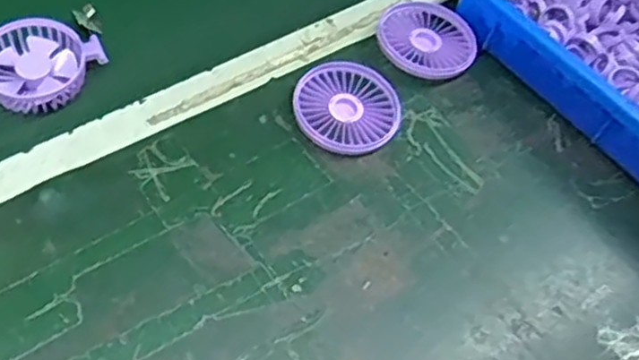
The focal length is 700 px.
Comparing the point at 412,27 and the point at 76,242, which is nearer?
the point at 76,242

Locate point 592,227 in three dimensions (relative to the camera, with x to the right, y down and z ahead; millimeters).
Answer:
(213, 39, 595)

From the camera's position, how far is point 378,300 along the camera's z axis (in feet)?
1.689

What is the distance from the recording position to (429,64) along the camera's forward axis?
63.3cm

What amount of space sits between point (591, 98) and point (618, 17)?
3.50 inches

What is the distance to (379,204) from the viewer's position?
0.561 m

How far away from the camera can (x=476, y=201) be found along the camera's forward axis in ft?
1.905

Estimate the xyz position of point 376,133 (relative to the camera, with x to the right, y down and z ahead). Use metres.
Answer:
(0.045, -0.038, 0.592)

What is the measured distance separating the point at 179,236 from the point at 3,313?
5.37 inches

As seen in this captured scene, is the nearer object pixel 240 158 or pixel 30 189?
pixel 30 189

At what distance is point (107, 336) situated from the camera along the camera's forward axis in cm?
46.4

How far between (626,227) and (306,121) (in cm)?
26.9

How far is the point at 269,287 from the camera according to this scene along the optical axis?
0.507m

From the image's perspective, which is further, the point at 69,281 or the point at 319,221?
the point at 319,221

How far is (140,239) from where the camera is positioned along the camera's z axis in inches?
19.83

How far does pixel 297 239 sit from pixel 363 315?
74mm

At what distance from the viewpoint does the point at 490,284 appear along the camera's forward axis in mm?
545

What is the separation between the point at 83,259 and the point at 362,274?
0.205 meters

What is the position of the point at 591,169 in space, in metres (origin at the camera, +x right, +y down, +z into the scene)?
(0.221, -0.008, 0.622)

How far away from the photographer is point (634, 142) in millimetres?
595

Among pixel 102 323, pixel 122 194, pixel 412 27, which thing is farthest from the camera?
pixel 412 27

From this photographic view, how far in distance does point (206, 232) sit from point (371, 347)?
14.4cm

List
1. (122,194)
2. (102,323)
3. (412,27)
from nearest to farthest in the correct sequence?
(102,323)
(122,194)
(412,27)
